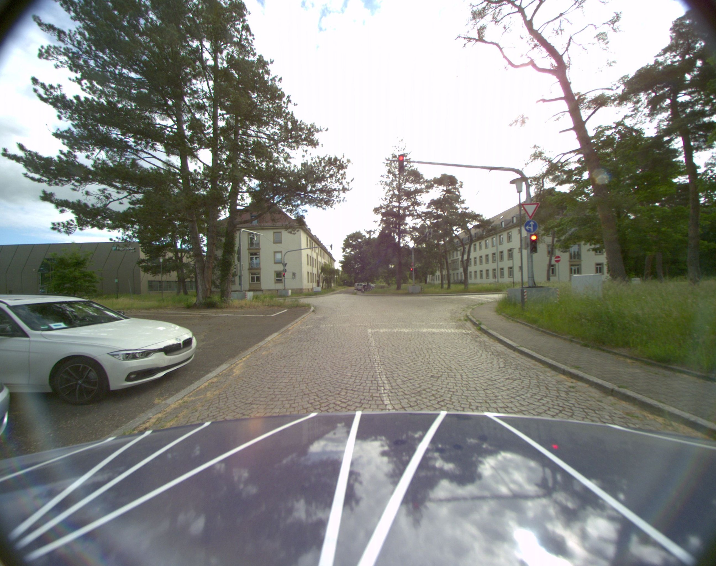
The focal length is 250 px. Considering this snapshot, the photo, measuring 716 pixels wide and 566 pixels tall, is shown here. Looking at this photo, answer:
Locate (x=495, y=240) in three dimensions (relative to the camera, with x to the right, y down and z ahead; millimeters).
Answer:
(29903, -9875, 55379)

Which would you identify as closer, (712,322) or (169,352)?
(169,352)

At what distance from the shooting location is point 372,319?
11.5 meters

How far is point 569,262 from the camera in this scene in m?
44.4

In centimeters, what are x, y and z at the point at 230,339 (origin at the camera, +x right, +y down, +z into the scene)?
(-412, 171, 803)

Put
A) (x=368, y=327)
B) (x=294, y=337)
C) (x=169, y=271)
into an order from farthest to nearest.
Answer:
(x=169, y=271), (x=368, y=327), (x=294, y=337)

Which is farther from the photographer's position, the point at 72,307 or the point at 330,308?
the point at 330,308

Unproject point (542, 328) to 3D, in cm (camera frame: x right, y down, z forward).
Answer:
(530, 123, 727)

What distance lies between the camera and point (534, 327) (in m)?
7.67

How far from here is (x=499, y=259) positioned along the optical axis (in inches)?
2122

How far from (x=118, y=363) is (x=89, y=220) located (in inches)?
571

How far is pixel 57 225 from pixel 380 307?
17.3m

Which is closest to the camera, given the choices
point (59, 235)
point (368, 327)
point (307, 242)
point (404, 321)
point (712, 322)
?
point (712, 322)

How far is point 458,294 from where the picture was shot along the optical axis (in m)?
29.5

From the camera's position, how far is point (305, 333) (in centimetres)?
897

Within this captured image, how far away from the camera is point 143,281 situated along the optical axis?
4468cm

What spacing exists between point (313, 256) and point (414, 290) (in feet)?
95.7

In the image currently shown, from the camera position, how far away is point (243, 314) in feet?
46.5

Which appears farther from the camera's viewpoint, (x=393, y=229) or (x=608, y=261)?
(x=393, y=229)

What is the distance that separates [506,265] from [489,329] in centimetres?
5052

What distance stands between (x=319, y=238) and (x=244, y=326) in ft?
199

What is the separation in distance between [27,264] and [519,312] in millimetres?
73535

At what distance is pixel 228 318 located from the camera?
12.4 metres
